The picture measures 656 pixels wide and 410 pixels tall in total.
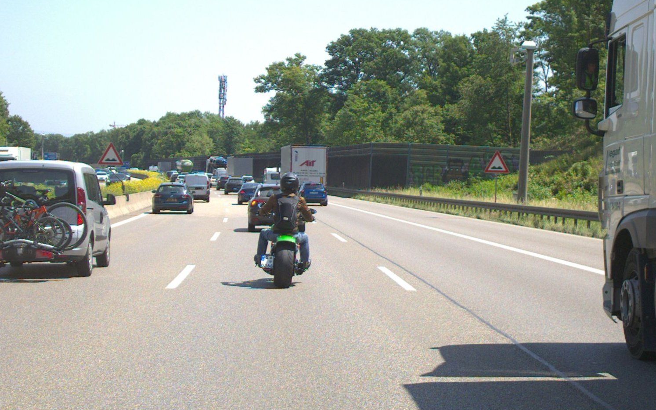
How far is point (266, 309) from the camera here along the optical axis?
59.4 ft

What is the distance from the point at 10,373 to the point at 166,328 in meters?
3.81

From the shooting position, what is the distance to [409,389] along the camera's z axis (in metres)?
11.2

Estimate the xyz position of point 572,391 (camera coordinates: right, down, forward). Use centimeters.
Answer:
(180, 136, 1109)

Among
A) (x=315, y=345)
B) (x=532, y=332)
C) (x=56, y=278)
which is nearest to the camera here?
(x=315, y=345)

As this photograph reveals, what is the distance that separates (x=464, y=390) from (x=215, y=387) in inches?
72.4

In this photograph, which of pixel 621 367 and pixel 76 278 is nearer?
pixel 621 367

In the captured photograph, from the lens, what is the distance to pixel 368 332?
1544 cm

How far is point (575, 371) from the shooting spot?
1254cm

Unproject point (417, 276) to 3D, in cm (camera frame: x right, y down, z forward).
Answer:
(147, 117, 2466)

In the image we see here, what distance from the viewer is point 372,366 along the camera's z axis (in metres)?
12.4

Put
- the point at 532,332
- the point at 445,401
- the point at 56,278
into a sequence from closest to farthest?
the point at 445,401, the point at 532,332, the point at 56,278

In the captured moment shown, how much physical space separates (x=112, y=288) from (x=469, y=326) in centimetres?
690

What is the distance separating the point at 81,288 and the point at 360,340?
300 inches

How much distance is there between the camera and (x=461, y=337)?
49.1 feet

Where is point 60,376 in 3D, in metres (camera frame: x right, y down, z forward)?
(-2.08, 1.32, 11.65)

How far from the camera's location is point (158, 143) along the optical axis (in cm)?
6805

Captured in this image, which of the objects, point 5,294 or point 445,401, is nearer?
point 445,401

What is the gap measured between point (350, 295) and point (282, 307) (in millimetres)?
1835

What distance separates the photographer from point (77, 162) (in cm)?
2259

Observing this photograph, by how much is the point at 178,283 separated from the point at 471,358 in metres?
9.76

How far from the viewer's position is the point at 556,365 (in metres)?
12.6
